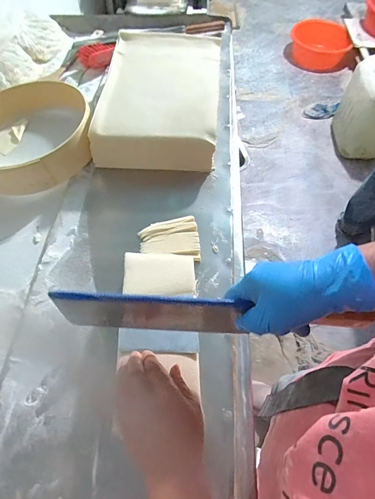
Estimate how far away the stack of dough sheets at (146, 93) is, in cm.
75.0
